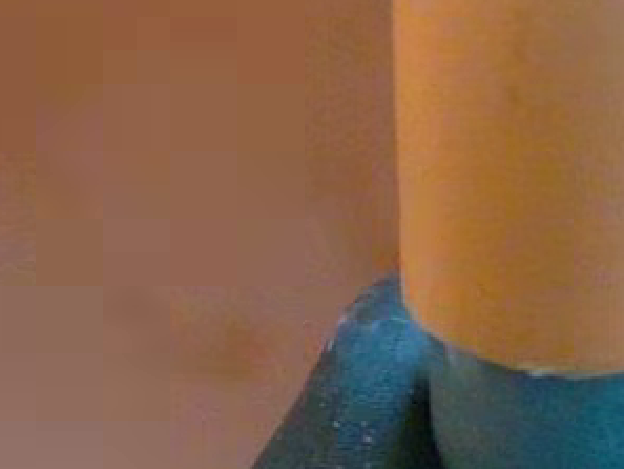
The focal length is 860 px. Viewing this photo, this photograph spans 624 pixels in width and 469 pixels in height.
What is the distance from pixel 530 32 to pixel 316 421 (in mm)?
34

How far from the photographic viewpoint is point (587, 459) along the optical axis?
57mm

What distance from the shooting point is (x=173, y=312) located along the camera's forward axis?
1.003 meters

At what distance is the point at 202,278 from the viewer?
3.223 feet

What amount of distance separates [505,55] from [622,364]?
0.073 feet

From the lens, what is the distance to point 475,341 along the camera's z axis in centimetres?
5.7

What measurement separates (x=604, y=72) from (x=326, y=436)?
0.034 metres

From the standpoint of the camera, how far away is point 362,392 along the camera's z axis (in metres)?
0.068

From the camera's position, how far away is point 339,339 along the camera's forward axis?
75 millimetres

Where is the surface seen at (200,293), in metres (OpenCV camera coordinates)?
(-0.121, 0.068, 0.991)

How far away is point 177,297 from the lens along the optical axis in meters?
0.994

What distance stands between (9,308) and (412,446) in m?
1.000

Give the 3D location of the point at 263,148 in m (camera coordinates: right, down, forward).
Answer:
(-0.047, -0.089, 0.914)

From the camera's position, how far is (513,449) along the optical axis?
2.30 inches

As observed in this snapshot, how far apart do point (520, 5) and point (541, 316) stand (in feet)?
0.067

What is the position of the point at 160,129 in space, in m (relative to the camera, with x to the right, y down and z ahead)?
(-0.150, -0.106, 0.910)

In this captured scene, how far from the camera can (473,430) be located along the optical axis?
6.0 cm
